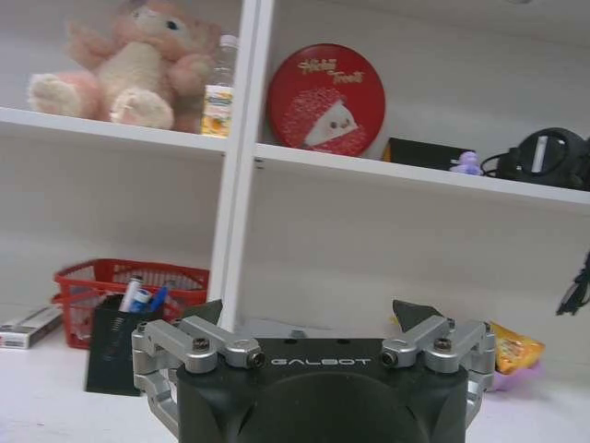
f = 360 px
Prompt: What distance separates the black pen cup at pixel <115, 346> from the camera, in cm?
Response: Its depth is about 45.5 cm.

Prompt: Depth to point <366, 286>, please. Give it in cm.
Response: Around 75.3 cm.

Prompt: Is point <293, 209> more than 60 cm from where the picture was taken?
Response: yes

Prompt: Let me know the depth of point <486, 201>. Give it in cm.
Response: 75.1 cm.

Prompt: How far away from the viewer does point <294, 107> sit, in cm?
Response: Close to 64.3 cm.

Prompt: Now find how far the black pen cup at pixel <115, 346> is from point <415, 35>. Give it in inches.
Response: Looks like 30.0 in.

